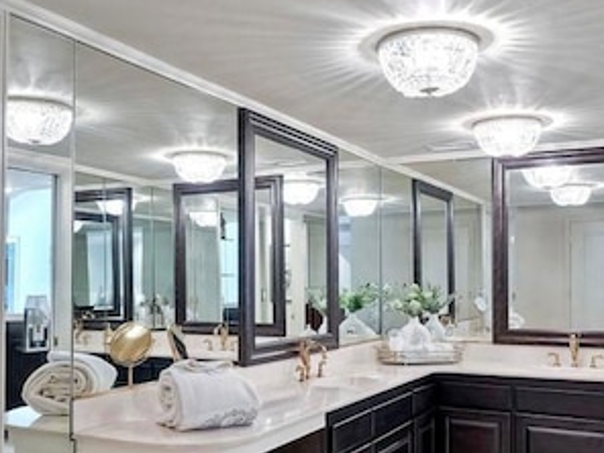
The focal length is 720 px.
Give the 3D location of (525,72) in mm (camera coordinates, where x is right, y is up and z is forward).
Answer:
(913, 625, 2936)

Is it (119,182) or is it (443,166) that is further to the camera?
(443,166)

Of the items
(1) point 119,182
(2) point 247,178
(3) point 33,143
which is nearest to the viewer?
(3) point 33,143

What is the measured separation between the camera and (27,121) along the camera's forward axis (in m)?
2.35

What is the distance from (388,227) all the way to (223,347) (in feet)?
6.41

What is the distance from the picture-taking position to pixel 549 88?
10.4 ft

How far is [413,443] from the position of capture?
153 inches

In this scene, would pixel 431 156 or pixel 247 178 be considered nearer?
pixel 247 178

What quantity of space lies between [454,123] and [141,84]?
1.72m

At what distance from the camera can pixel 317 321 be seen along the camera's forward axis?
13.4 feet

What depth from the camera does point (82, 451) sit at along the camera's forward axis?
97.0 inches

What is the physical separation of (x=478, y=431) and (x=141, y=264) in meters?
2.35

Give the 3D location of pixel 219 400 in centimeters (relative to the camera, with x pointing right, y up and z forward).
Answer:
(-30, -65, 264)

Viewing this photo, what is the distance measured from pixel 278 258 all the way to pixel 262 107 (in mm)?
776

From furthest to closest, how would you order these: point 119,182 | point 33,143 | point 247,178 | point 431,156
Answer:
point 431,156 → point 247,178 → point 119,182 → point 33,143

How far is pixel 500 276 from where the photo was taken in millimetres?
4679

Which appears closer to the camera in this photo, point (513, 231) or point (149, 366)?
point (149, 366)

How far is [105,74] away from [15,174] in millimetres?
585

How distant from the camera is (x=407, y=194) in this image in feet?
16.5

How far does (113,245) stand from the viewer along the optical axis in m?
2.72

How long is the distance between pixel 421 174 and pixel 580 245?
1.18 metres

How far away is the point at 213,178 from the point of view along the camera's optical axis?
130 inches

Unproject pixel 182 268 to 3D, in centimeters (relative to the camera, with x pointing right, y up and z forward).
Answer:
(-51, -18, 309)
